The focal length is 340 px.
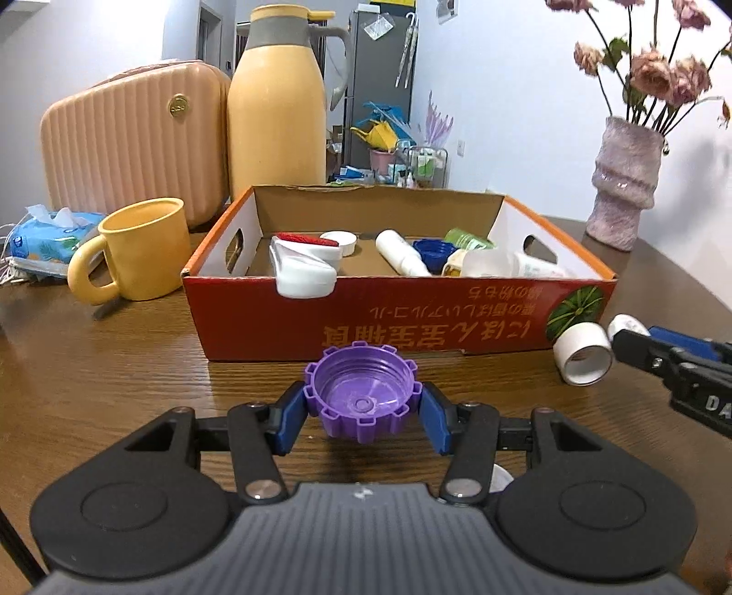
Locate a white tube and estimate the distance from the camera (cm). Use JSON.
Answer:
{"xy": [403, 256], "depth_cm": 33.5}

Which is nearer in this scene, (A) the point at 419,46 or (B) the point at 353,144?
(A) the point at 419,46

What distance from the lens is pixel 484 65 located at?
1300 mm

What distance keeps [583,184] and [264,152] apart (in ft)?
3.065

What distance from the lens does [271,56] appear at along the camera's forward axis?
0.332 metres

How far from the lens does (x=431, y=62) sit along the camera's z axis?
1.999 meters

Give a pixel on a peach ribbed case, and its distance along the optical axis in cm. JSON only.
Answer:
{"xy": [128, 142], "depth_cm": 33.2}

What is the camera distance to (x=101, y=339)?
23.5cm

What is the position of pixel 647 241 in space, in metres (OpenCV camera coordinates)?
(0.679, -0.154, 0.603)

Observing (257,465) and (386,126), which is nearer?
(257,465)

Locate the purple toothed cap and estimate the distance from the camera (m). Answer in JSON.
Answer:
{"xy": [363, 399], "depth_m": 0.155}

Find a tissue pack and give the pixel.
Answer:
[46, 238]

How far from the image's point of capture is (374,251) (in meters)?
0.394

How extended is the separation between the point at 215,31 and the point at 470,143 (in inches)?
132.96

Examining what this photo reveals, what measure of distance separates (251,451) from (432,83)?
2.584 meters

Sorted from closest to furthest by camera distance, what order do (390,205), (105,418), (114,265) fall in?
1. (105,418)
2. (114,265)
3. (390,205)

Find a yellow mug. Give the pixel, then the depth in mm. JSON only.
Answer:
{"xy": [135, 249], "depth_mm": 257}

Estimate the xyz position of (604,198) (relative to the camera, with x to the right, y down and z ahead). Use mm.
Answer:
(444, -198, 497)

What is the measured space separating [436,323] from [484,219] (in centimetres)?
26.3

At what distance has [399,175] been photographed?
6.954ft

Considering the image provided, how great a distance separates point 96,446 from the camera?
153mm

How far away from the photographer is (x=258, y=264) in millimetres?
354

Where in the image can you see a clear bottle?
(494, 264)
